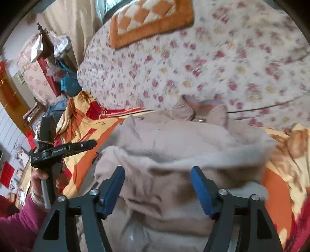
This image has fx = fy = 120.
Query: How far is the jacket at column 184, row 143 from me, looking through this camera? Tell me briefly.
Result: Looks like 28 cm.
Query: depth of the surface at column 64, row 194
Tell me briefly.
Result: I'd estimate 30 cm.
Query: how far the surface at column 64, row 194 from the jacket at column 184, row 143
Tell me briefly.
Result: Close to 44 cm.
